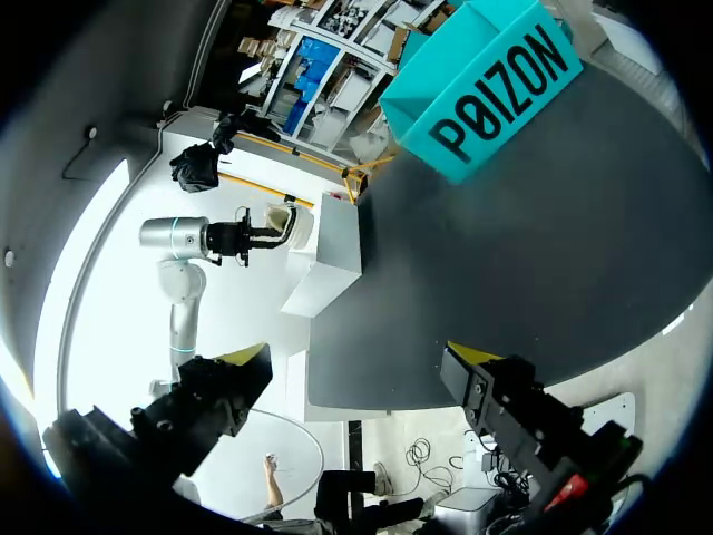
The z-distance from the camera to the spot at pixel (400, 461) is 1128 millimetres.
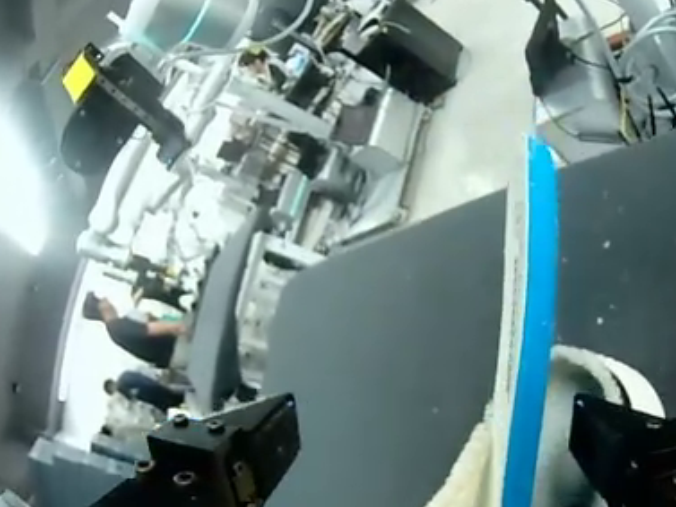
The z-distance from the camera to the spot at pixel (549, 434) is 135 millimetres.
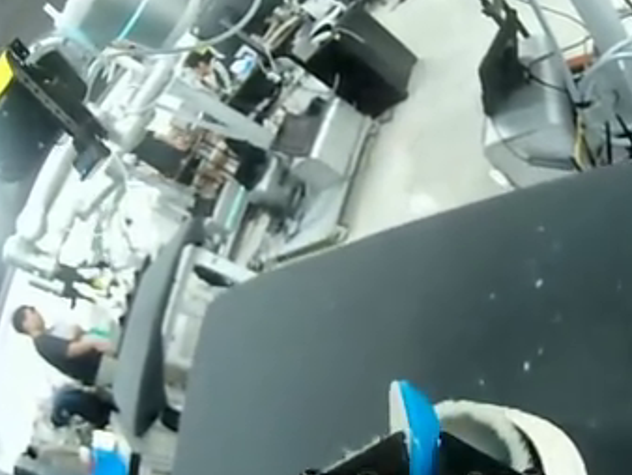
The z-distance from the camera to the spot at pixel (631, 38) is 579 millimetres.
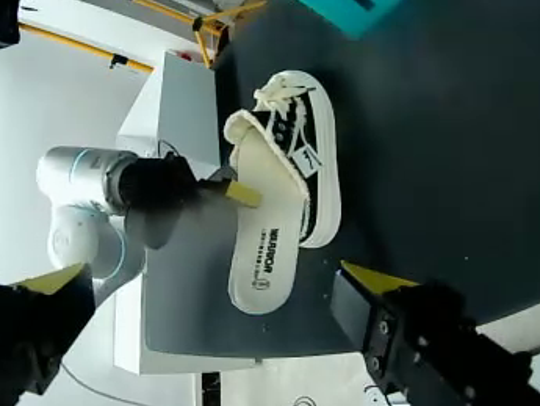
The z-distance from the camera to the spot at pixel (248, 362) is 1529 millimetres.
